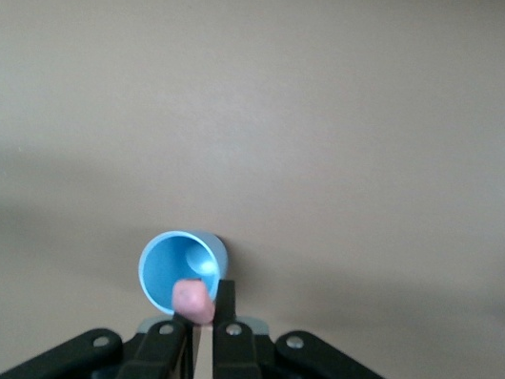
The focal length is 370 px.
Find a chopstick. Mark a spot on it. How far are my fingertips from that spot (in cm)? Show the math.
Where the fingertips would meet: at (211, 302), depth ≈ 16.4 cm
Chopstick: at (192, 299), depth ≈ 13.8 cm
Ahead = object depth − fingertip depth = 13.8 − 16.4 = -2.6 cm
Right of the fingertips ≈ -0.5 cm
Down from the fingertips ≈ -1.1 cm
Distance = √(ahead² + right² + down²) = √((-2.6)² + (-0.5)² + (-1.1)²) = 2.9 cm
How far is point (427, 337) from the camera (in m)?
0.408
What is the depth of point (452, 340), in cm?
40.4
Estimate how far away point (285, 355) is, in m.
0.104
